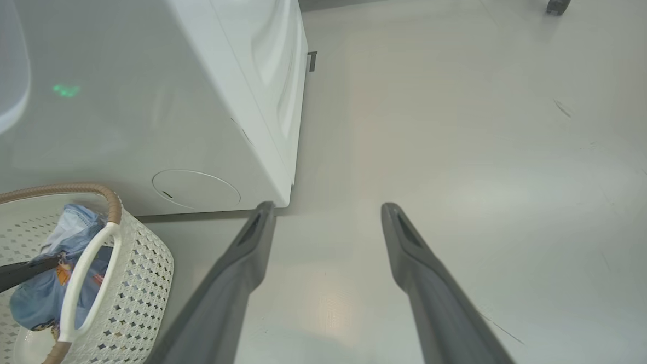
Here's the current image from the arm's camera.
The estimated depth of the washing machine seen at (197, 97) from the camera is 0.21 m.
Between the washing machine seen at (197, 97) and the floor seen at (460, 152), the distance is 0.38 m.
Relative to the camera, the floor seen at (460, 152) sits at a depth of 0.42 m.
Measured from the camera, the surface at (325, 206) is 0.40 m away.
